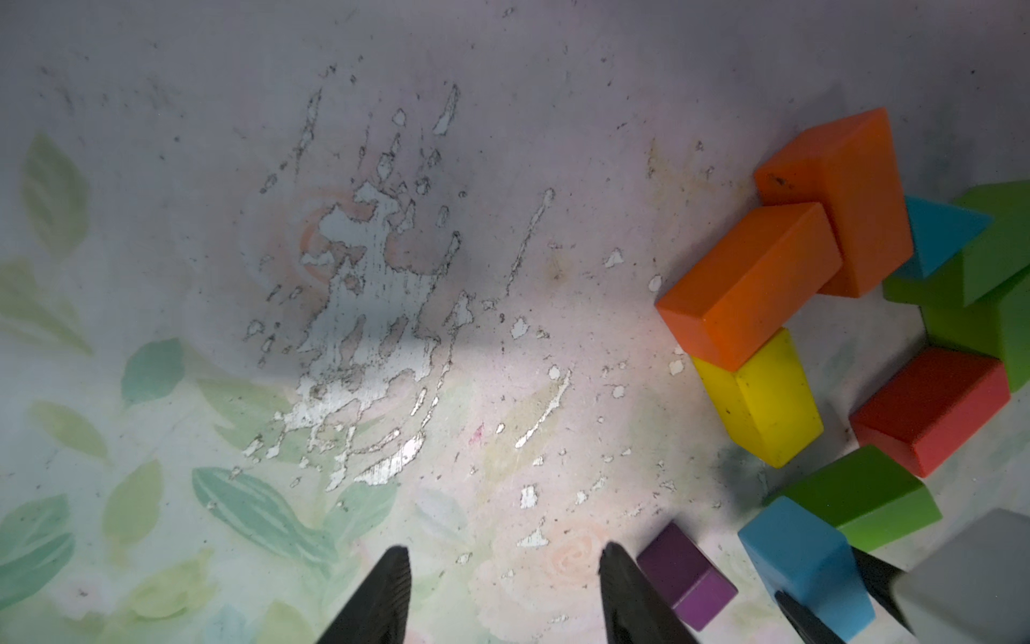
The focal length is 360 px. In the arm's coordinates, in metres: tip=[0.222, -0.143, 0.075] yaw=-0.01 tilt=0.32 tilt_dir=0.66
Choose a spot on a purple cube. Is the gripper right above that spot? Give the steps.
Purple cube: at (682, 575)
Where the gripper would land: (470, 422)
Offset right in the picture ≈ 0.097 m
Offset up in the picture ≈ -0.077 m
Picture right, in the arm's axes = (cos(yaw), sin(yaw)) = (cos(-0.01), sin(-0.01)) = (1.000, -0.010)
Picture up, in the arm's axes = (-sin(yaw), cos(yaw)) = (0.010, 1.000)
Move = offset right × picture right + offset up × picture up = 0.097 × (1.000, -0.010) + (-0.077) × (0.010, 1.000) = (0.096, -0.078) m
Goal = tip + move = (0.222, -0.143) + (0.096, -0.078) = (0.318, -0.221) m
Distance to move = √(0.096² + (-0.078)²) = 0.124 m
Lined up (within 0.02 m)? 0.124 ≥ 0.02, so no
